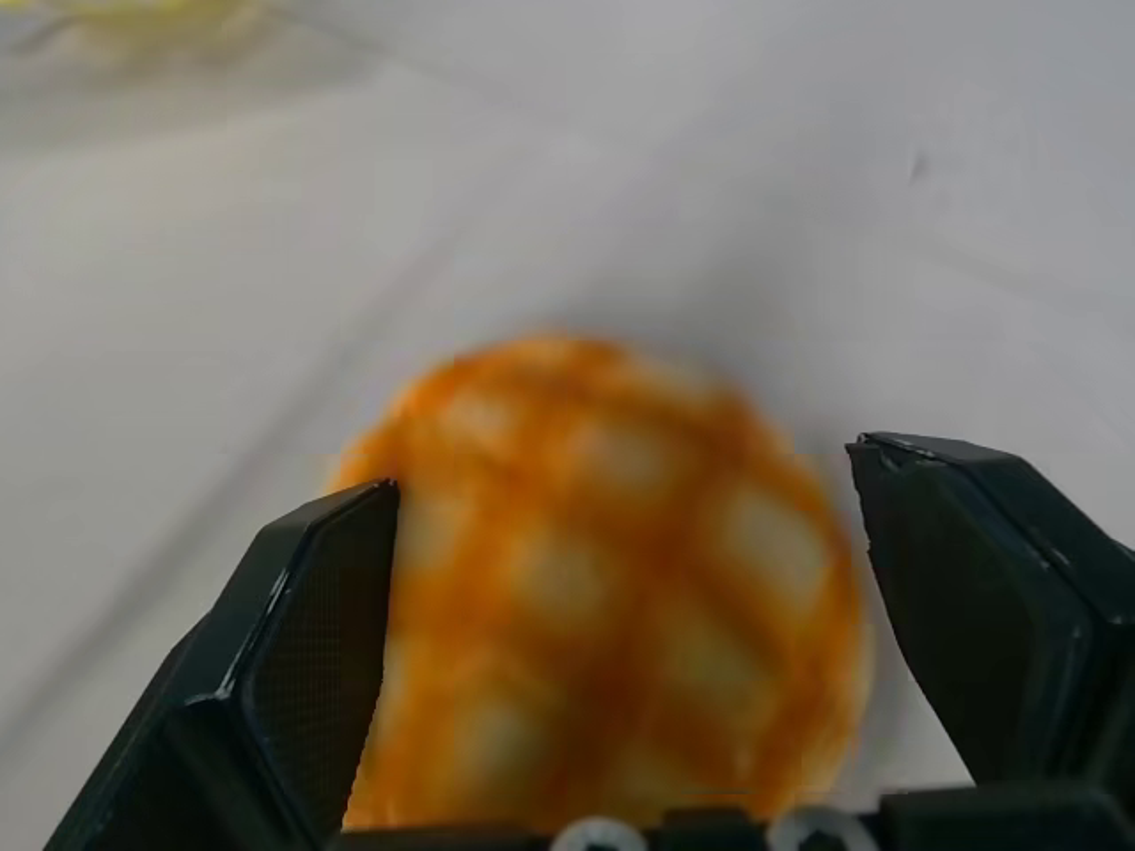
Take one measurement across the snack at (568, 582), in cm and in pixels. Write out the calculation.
True span ≈ 6.1 cm
Edge pixels: (392, 589), (855, 572)
Span in pixels = √((855 - 392)² + (589 - 572)²) = 463 px
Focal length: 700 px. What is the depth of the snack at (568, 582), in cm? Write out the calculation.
Depth = focal length · true span / span in pixels = 700 · 6.1 / 463 = 9.2 cm
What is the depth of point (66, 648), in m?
0.11
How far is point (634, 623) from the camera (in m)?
0.08
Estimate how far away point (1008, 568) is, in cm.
6.5
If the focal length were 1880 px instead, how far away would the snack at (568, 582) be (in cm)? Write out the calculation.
Depth = focal length · true span / span in pixels = 1880 · 6.1 / 463 = 24.8 cm
